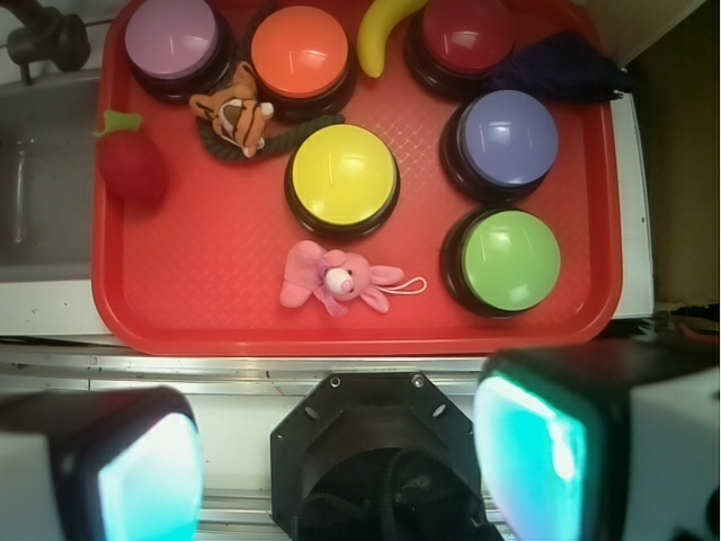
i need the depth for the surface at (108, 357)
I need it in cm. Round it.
Somewhere near 28 cm.
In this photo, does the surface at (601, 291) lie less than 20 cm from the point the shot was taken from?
nope
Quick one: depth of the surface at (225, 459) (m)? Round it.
0.28 m or so.
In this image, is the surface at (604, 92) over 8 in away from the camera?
yep
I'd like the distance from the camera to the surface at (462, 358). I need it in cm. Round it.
It's 28 cm away.
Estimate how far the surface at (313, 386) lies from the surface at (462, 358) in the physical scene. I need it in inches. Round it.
They're about 5 in apart.
